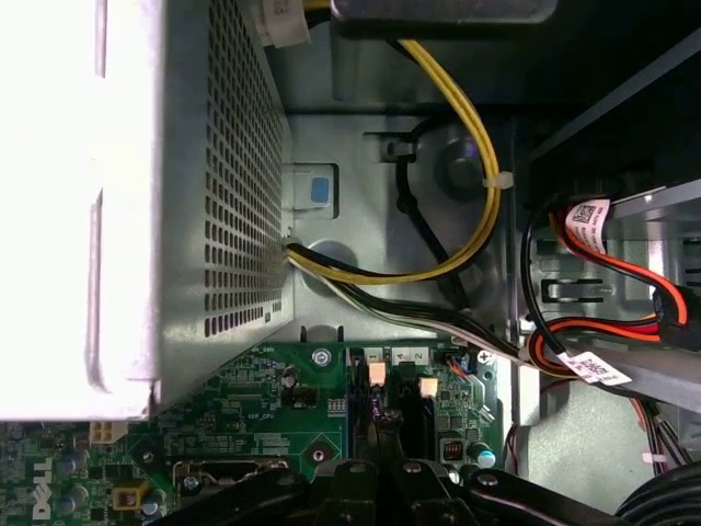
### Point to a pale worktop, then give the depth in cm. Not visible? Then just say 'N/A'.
N/A

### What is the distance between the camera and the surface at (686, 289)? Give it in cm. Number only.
12.6

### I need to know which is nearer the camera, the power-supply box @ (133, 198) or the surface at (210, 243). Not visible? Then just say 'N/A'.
power-supply box @ (133, 198)

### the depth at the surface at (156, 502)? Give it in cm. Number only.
18.3

